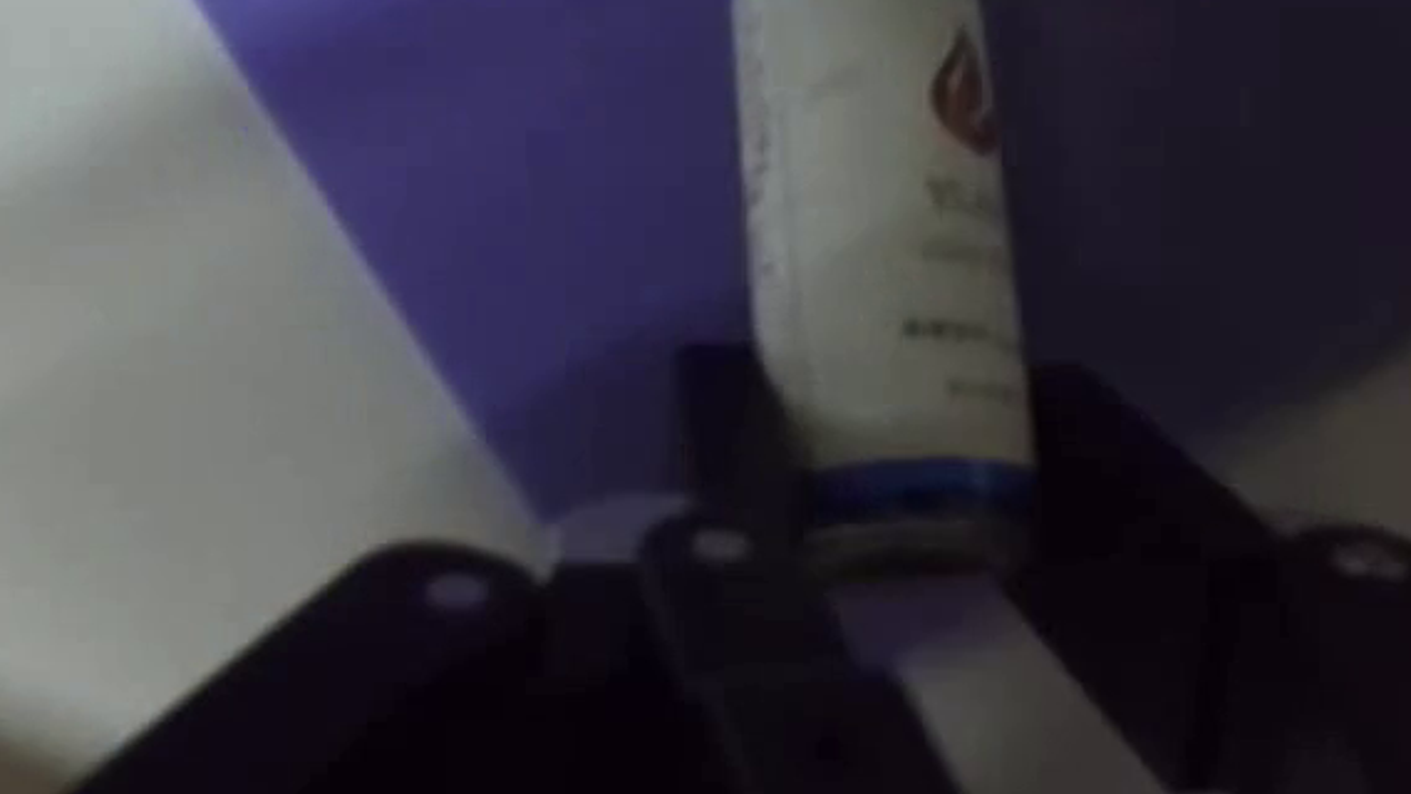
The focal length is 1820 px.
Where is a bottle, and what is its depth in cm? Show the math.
Position in the image: (891, 343)
Endpoints: (745, 173), (999, 146)
Span in the image = √((999 − 745)² + (173 − 146)²) = 255 px
Real span ≈ 2.2 cm
Distance = focal length × real span ÷ span in the image = 1820 × 2.2 ÷ 255 = 15.7 cm
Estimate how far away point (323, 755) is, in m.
0.10
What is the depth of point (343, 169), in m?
0.20
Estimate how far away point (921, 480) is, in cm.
14.5
